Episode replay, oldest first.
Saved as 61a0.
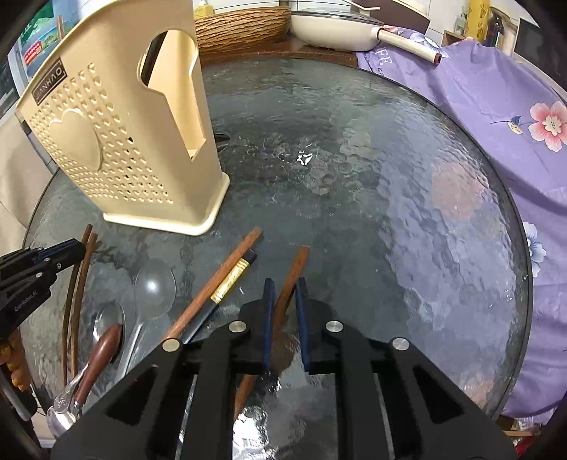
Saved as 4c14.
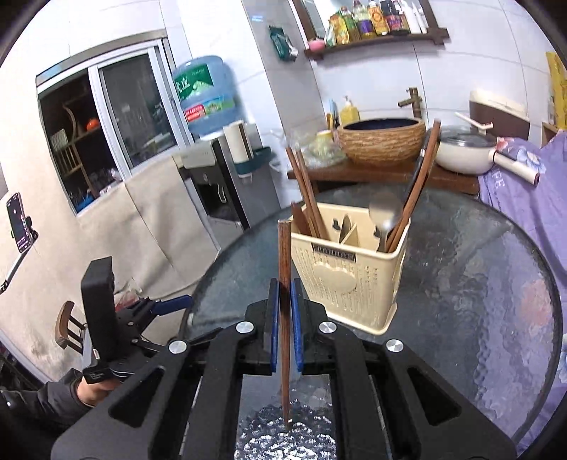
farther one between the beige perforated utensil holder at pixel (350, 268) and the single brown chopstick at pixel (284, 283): The beige perforated utensil holder
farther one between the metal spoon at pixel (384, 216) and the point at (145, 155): The point at (145, 155)
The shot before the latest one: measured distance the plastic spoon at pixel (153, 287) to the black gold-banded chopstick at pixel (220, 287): 0.057 m
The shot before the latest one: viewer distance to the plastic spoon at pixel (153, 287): 0.135 m
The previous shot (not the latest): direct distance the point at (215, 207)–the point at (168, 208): 0.039 m
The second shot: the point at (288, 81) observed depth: 0.882 m
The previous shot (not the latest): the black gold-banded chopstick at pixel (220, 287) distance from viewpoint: 0.127 m
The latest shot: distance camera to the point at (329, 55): 0.889 m
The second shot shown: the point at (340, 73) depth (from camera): 0.931 m
